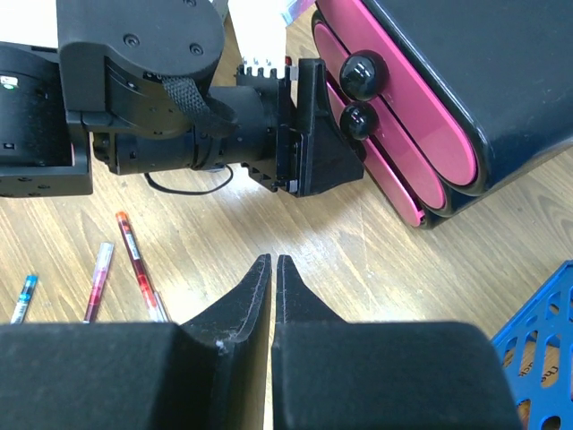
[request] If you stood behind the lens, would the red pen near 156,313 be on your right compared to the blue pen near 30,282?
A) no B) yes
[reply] B
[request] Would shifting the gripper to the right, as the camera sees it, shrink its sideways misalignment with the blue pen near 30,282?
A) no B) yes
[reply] A
